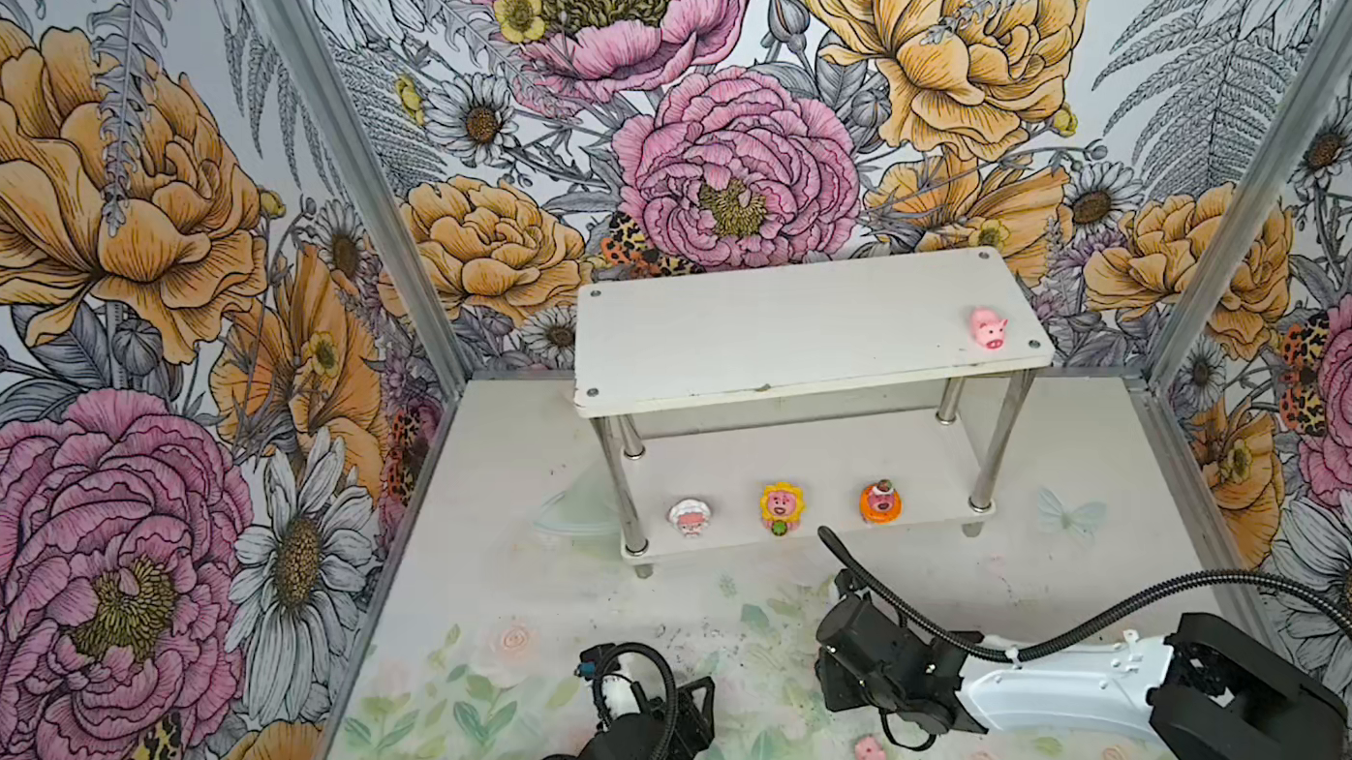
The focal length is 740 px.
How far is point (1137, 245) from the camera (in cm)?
109.4
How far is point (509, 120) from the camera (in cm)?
93.0
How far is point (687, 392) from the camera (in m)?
0.72
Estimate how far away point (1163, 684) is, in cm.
48.0
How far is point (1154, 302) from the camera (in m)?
1.18
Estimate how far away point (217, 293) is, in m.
0.73
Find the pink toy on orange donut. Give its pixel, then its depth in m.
(881, 503), 0.935 m
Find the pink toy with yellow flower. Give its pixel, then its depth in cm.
(782, 504), 93.1 cm
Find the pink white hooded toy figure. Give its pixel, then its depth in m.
(690, 515), 0.909 m
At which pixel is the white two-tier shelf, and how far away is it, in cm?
(879, 397), 121.1 cm
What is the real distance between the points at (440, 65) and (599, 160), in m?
0.21
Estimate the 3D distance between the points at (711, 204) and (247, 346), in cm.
57.8
